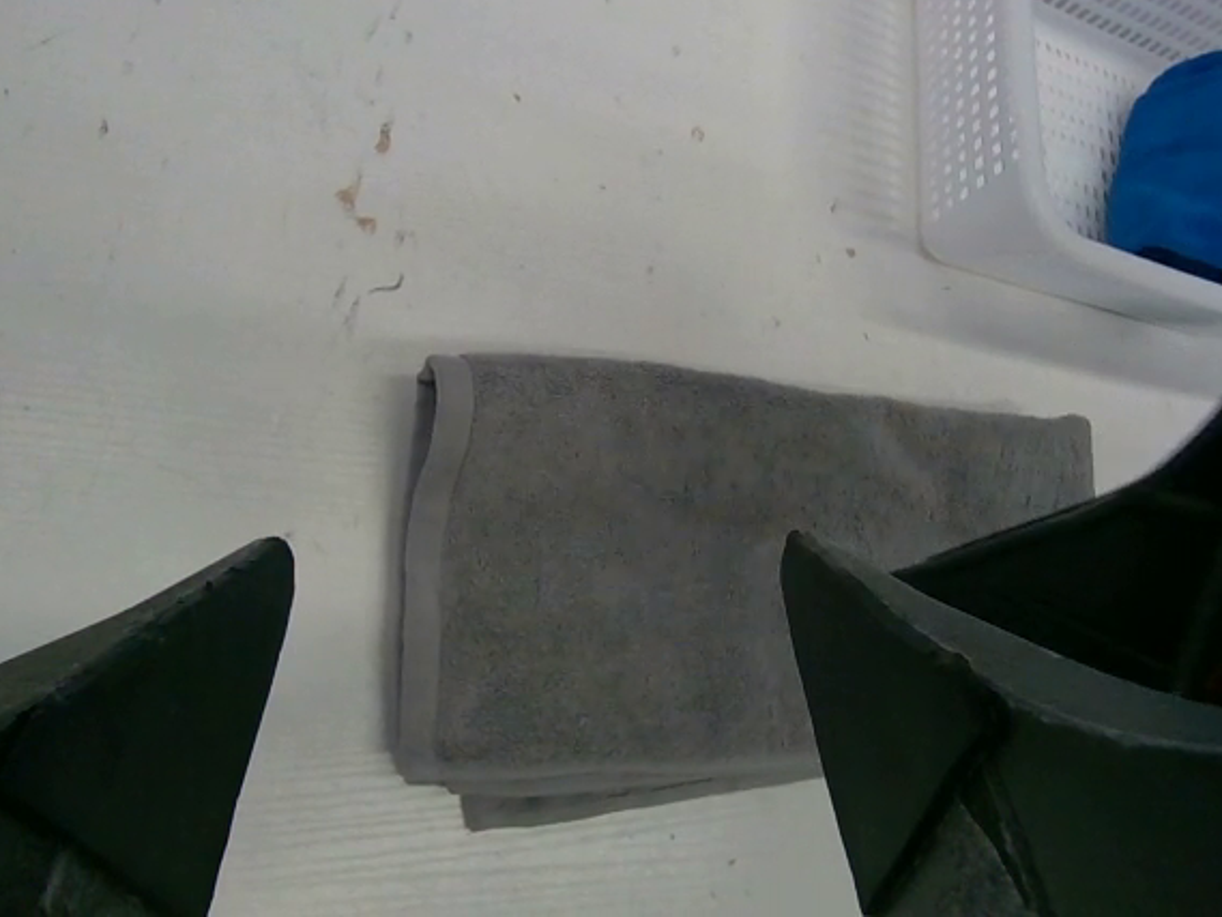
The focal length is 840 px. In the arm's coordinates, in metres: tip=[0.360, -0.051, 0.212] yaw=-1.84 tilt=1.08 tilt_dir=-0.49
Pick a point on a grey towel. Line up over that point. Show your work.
Grey towel: at (598, 664)
Going straight down, the gripper lands at: (365, 564)
Error right in the picture ≈ 0.095 m
Error up in the picture ≈ -0.041 m
Picture right, in the arm's axes = (cos(yaw), sin(yaw)) = (cos(-1.84), sin(-1.84)) = (-0.266, -0.964)
Picture up, in the arm's axes = (-sin(yaw), cos(yaw)) = (0.964, -0.266)
Move = error right · picture right + error up · picture up = 0.095 · (-0.266, -0.964) + (-0.041) · (0.964, -0.266) = (-0.065, -0.081) m
Goal = tip + move = (0.360, -0.051) + (-0.065, -0.081) = (0.295, -0.132) m
Distance to move = √((-0.065)² + (-0.081)²) = 0.104 m
Lined up before moving (within 0.02 m)? 0.104 ≥ 0.02, so no
